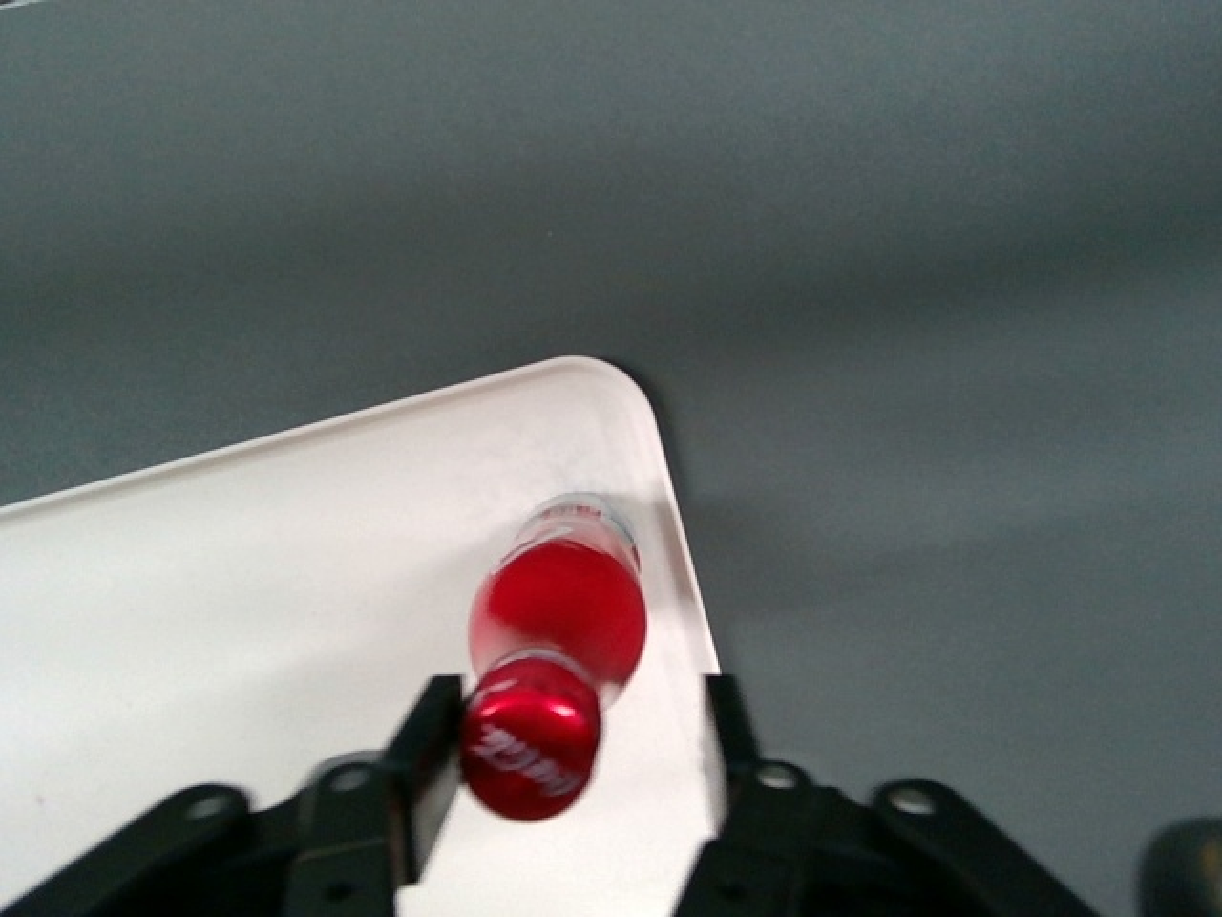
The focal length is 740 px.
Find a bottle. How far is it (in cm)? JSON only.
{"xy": [558, 612], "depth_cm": 17.4}
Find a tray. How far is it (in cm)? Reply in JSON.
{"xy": [231, 616], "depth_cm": 31.6}
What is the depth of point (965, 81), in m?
0.308
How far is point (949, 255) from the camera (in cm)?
31.3
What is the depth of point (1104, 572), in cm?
32.5
